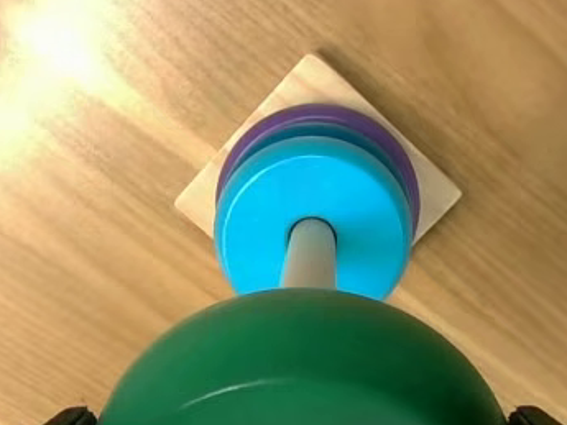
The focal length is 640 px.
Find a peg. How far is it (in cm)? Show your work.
Position in the image: (311, 255)
Opposite edges: (286, 254), (336, 254)
Size in pixels = 336 − 286 = 50 px
Physical size ≈ 1.4 cm
Depth = focal length × physical size ÷ size in pixels = 640 × 1.4 ÷ 50 = 17.9 cm
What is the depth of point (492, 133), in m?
0.27
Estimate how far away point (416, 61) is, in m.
0.26
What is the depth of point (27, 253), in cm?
28.9
